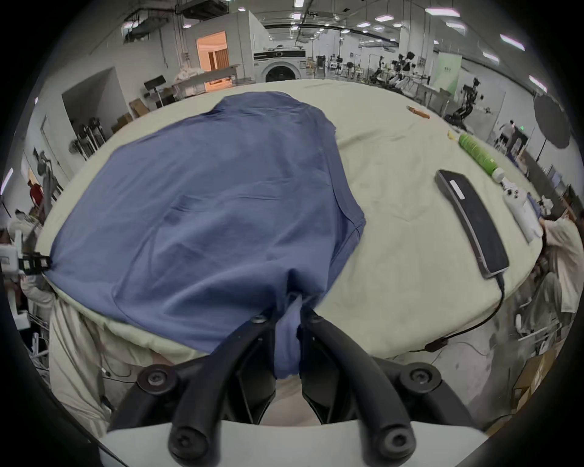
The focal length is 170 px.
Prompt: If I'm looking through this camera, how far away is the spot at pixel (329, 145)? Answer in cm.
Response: 21 centimetres

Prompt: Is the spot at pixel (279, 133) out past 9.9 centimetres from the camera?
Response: Yes

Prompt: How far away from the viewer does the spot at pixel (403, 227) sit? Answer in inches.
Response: 6 inches

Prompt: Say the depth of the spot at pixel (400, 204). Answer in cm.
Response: 16 centimetres

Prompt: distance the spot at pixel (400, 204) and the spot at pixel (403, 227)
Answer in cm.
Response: 3 centimetres

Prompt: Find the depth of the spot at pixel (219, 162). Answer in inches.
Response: 8 inches

